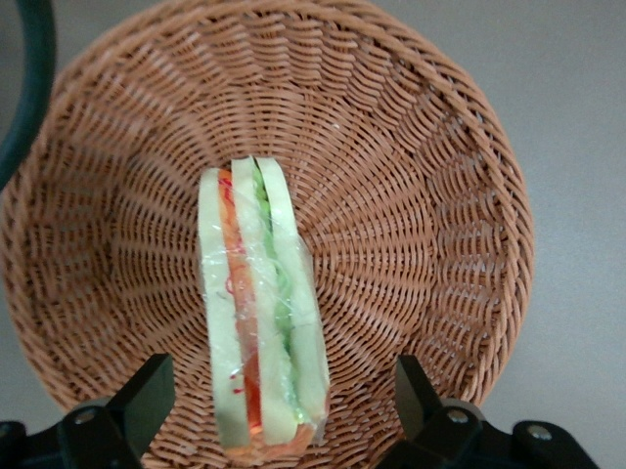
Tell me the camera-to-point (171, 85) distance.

Point (171, 85) is at a depth of 22.0 centimetres.

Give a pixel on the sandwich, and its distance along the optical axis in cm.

(260, 313), 16.7 centimetres

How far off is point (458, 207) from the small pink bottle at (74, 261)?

I'd need a view that shows the small pink bottle, and this one doesn't.

